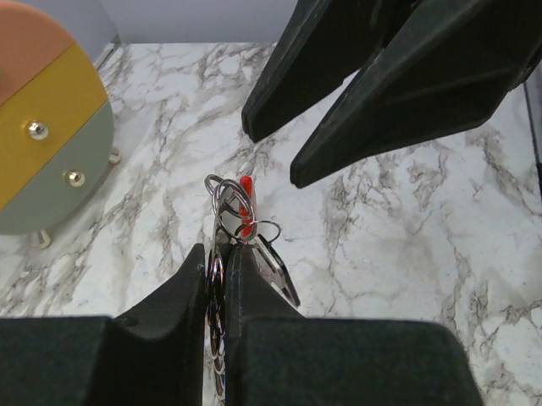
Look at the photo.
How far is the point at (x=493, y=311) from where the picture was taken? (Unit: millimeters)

344

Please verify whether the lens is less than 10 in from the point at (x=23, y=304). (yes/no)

No.

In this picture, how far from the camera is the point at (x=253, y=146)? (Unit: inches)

20.0

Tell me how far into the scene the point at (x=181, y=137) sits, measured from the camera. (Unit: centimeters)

53.9

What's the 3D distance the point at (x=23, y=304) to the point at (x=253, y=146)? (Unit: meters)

0.347

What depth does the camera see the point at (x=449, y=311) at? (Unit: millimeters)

348

